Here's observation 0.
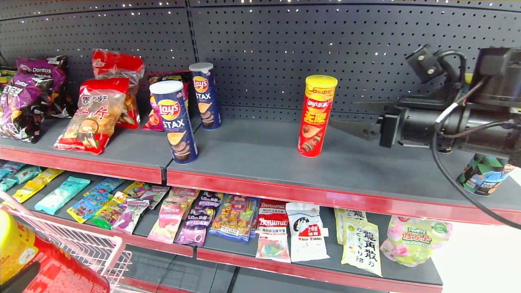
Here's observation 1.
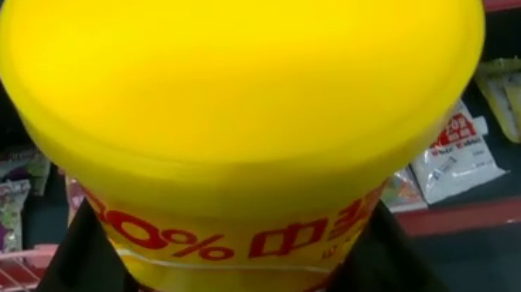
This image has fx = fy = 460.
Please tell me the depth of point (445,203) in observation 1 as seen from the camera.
76.1 cm
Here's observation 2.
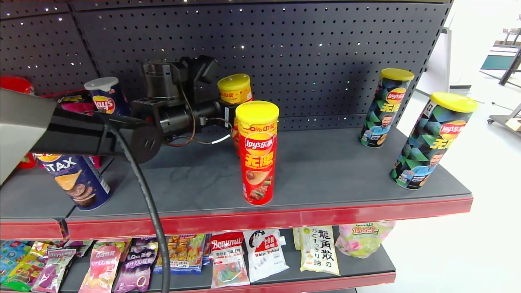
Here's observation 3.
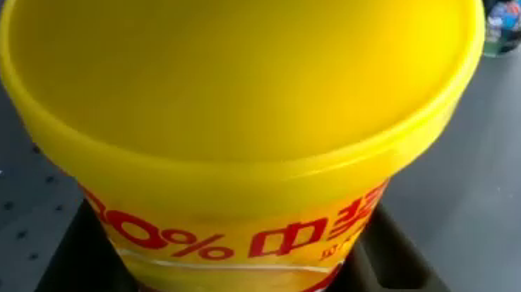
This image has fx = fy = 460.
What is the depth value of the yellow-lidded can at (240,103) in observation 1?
5.3 cm
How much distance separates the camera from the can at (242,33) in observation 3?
6.1 cm
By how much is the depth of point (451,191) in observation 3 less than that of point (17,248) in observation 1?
33.3 cm
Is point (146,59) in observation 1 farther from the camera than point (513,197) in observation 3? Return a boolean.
False
